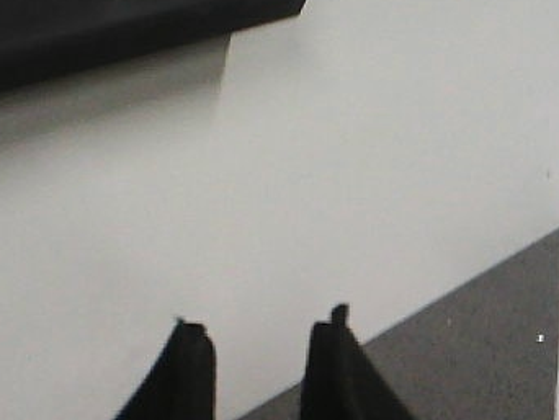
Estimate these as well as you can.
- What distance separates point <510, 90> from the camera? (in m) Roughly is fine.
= 0.71
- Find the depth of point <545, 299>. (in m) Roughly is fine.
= 0.73
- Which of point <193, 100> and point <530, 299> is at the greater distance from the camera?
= point <530, 299>
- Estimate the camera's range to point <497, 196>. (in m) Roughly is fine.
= 0.75
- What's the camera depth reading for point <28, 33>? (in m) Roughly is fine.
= 0.37
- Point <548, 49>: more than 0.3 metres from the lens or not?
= yes
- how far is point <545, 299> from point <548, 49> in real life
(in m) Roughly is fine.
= 0.22
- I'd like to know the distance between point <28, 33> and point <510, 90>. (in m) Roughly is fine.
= 0.47
